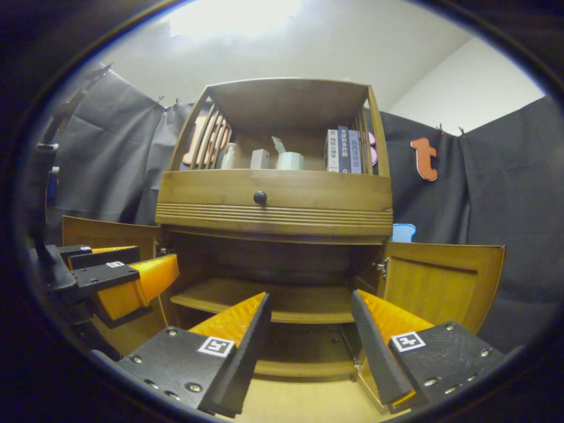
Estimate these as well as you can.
Measure the straight-line distance from the inner shelf at (277, 296) to pixel (337, 149). 635 mm
Need depth of the inner shelf at (277, 296) from the camera. 543 mm
Depth comparison between pixel (450, 189) and pixel (390, 287): which is farther? pixel (450, 189)
Can you tell how far pixel (419, 154) is from the camera? 913 mm
